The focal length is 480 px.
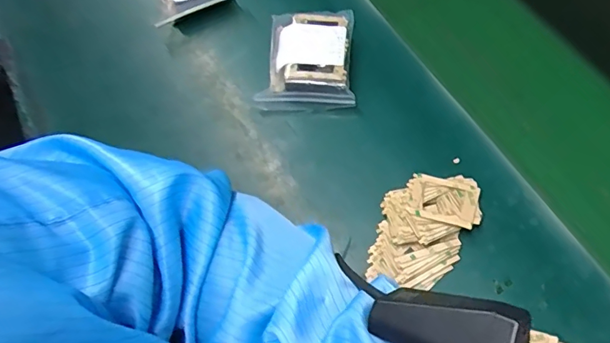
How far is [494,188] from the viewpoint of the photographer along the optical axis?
373mm

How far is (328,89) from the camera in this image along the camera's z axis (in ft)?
1.40

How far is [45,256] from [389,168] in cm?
26.0

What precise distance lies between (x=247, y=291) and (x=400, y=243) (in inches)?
5.72

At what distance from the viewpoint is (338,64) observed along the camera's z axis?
0.43 m

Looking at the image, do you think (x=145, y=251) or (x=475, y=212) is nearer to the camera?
(x=145, y=251)

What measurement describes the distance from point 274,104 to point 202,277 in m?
0.21

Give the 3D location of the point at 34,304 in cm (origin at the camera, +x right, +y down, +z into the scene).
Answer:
(-10.4, 5.2, 20.2)

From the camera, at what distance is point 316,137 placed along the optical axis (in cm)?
43.4

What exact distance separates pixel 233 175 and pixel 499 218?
230 mm

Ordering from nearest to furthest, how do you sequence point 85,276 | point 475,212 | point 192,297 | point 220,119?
point 85,276
point 192,297
point 475,212
point 220,119

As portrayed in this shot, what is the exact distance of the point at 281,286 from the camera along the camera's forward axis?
25.4cm

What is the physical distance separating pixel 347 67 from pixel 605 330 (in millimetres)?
294

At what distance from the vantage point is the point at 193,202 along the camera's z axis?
0.29 meters

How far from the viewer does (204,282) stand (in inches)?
11.04

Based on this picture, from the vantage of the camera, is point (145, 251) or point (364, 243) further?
point (364, 243)

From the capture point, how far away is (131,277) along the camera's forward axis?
0.26m

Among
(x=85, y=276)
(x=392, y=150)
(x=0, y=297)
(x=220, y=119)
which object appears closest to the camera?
(x=0, y=297)

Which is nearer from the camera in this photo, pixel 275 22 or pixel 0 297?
pixel 0 297

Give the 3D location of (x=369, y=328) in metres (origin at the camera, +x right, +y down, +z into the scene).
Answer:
(0.032, 0.076, 0.228)

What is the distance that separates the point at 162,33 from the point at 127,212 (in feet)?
1.10

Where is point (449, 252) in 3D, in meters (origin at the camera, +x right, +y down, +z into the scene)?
(0.111, 0.062, 0.353)

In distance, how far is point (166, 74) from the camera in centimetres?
52.1
